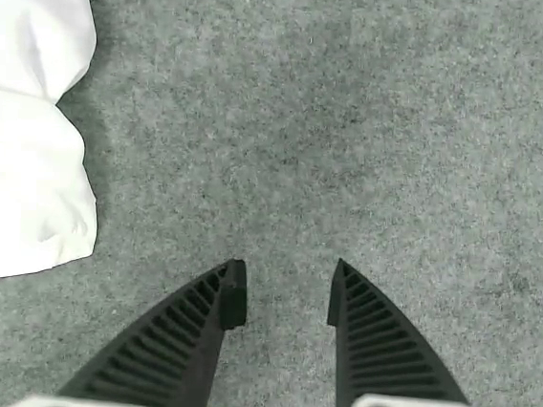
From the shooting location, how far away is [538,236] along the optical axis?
0.306 m

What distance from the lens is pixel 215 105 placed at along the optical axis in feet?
0.876

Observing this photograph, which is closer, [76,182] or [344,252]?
[76,182]

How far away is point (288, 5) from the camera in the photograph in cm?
27.5

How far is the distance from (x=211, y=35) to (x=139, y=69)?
4.9 cm

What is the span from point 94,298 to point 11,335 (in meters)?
0.048

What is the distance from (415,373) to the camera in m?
0.087

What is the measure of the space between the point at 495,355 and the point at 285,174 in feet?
0.637

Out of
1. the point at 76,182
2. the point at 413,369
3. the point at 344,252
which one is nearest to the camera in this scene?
the point at 413,369

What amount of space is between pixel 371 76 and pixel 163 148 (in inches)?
5.60

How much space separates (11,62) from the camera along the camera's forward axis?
0.232 meters

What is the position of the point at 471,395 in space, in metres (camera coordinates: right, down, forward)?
(0.137, 0.132, 0.296)

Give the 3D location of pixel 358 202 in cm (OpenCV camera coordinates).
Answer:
(5.7, -0.1, 28.3)

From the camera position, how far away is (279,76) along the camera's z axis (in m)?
0.274

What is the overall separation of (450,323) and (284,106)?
184 millimetres

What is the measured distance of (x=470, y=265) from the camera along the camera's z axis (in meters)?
0.297

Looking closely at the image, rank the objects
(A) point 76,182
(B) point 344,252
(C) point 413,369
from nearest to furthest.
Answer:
(C) point 413,369, (A) point 76,182, (B) point 344,252

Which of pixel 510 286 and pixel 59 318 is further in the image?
pixel 510 286

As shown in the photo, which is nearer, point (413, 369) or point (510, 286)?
point (413, 369)

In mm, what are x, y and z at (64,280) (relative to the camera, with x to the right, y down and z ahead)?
(-120, 45, 252)

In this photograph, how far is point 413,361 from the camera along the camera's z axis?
0.090 m

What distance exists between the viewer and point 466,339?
29.6 centimetres

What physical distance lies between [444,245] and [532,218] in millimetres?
71
